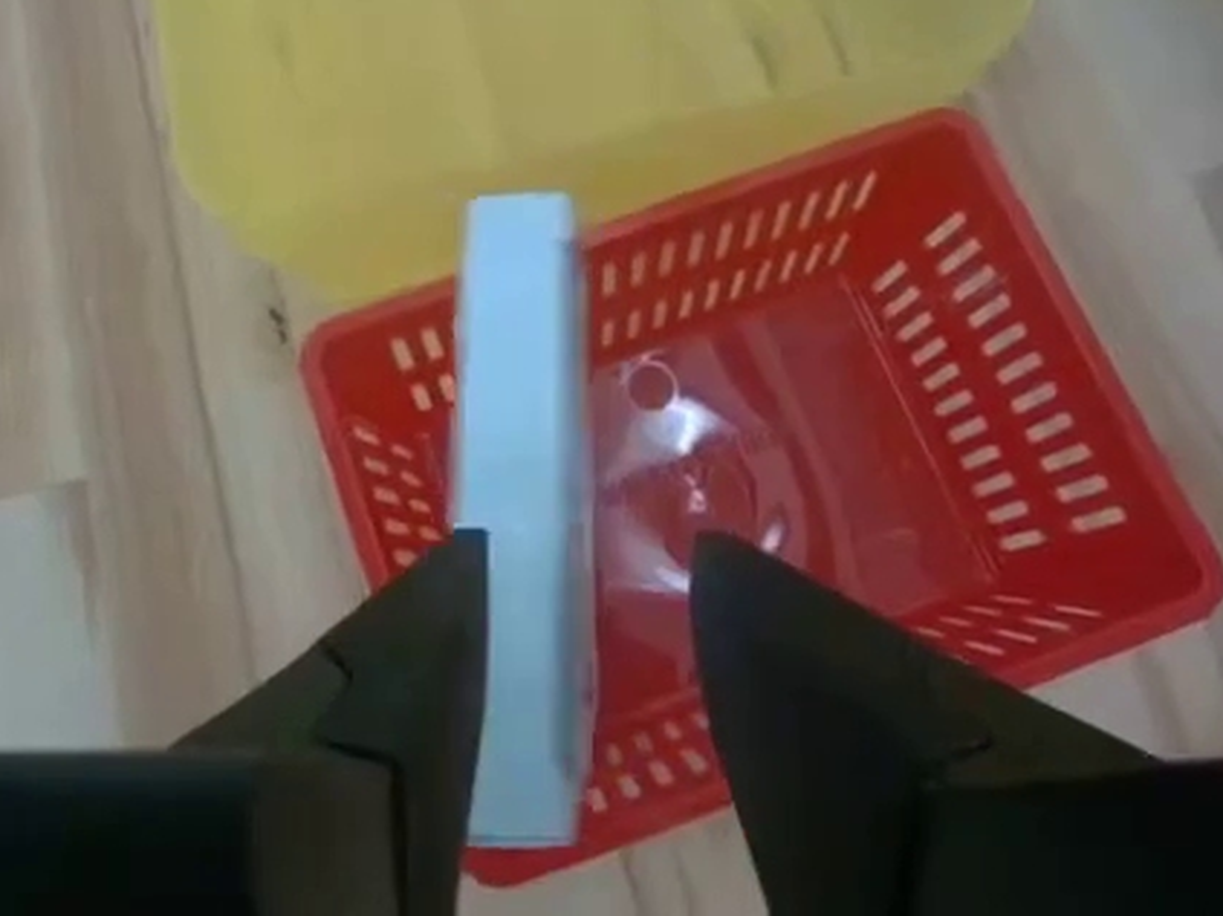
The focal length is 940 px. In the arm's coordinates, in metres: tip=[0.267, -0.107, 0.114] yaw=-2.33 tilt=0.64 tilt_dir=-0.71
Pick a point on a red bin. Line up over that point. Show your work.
Red bin: pixel (790, 512)
Going straight down, the gripper lands at: (595, 564)
Gap right in the picture ≈ 0.055 m
Gap up in the picture ≈ 0.026 m
Picture right, in the arm's axes = (cos(yaw), sin(yaw)) = (cos(-2.33), sin(-2.33)) = (-0.688, -0.725)
Picture up, in the arm's axes = (-sin(yaw), cos(yaw)) = (0.725, -0.688)
Move = gap right × picture right + gap up × picture up = 0.055 × (-0.688, -0.725) + 0.026 × (0.725, -0.688) = (-0.019, -0.058) m
Goal = tip + move = (0.267, -0.107) + (-0.019, -0.058) = (0.248, -0.165) m
Distance to move = √((-0.019)² + (-0.058)²) = 0.061 m
Lined up before the move (within 0.02 m)? 0.061 ≥ 0.02, so no
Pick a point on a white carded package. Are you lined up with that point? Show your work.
White carded package: pixel (521, 501)
Going straight down, the gripper lands at: (595, 564)
Gap right in the picture ≈ -0.009 m
Gap up in the picture ≈ 0.007 m
Picture right, in the arm's axes = (cos(yaw), sin(yaw)) = (cos(-2.33), sin(-2.33)) = (-0.688, -0.725)
Picture up, in the arm's axes = (-sin(yaw), cos(yaw)) = (0.725, -0.688)
Move = gap right × picture right + gap up × picture up = -0.009 × (-0.688, -0.725) + 0.007 × (0.725, -0.688) = (0.011, 0.002) m
Goal = tip + move = (0.267, -0.107) + (0.011, 0.002) = (0.278, -0.105) m
Distance to move = √(0.011² + 0.002²) = 0.011 m
Lined up (within 0.02 m)? 0.011 < 0.02, so yes
